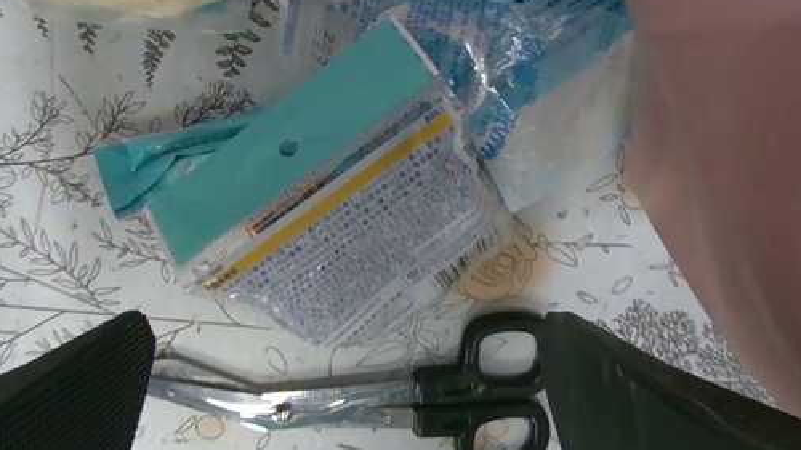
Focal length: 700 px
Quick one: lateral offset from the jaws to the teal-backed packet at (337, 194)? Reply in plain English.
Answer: Approximately 0.002 m to the left.
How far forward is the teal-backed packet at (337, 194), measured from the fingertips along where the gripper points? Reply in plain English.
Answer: About 0.032 m.
